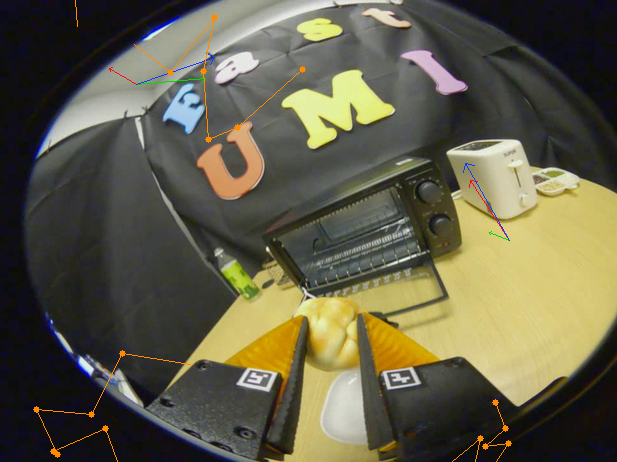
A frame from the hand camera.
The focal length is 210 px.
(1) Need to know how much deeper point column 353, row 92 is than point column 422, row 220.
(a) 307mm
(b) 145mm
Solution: (a)
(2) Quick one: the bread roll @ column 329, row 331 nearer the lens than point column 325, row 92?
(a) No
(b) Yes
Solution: (b)
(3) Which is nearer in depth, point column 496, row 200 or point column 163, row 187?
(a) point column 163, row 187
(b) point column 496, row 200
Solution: (b)
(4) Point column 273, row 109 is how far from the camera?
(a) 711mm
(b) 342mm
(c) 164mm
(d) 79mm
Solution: (a)
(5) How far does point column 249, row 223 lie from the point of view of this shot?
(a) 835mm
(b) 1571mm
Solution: (a)
